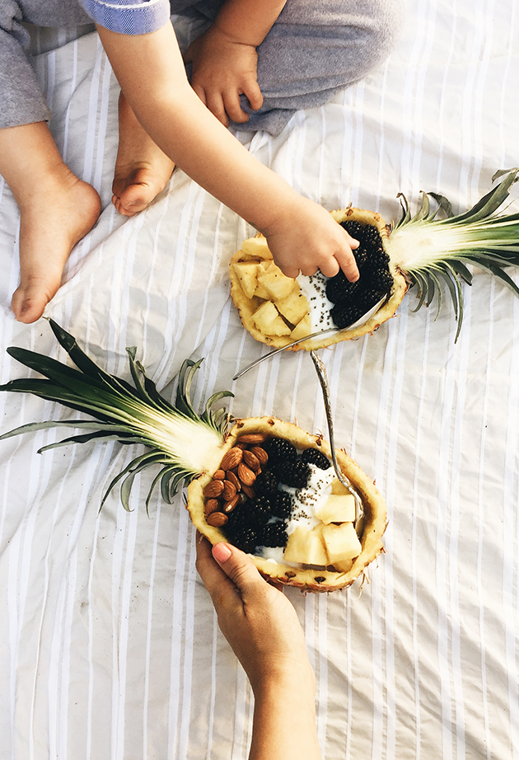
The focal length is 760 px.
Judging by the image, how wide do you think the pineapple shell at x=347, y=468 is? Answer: 126 mm.
